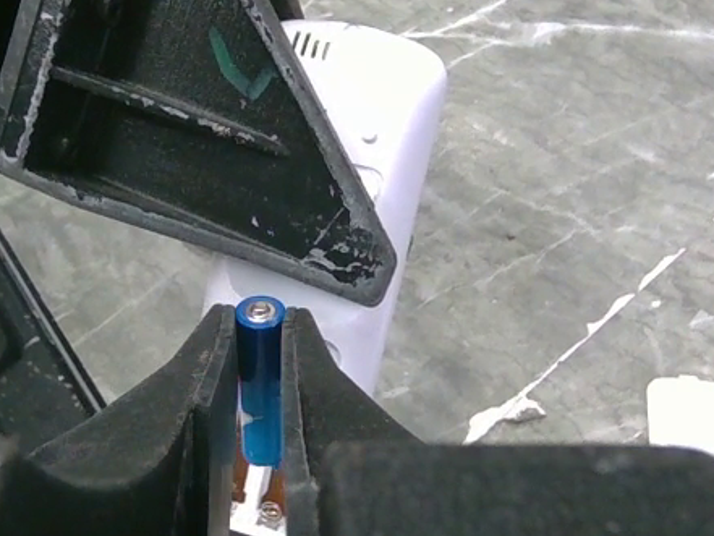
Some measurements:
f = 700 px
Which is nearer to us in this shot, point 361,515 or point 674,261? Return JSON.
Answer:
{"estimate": "point 361,515"}
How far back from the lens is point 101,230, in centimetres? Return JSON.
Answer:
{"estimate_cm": 33.2}
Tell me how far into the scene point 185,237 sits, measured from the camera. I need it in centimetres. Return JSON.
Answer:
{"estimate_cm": 14.2}
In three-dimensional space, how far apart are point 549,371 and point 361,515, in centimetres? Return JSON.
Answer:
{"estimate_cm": 25.3}
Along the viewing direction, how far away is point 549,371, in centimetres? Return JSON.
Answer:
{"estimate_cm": 27.3}
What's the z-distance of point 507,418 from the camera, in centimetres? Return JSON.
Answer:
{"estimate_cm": 26.9}
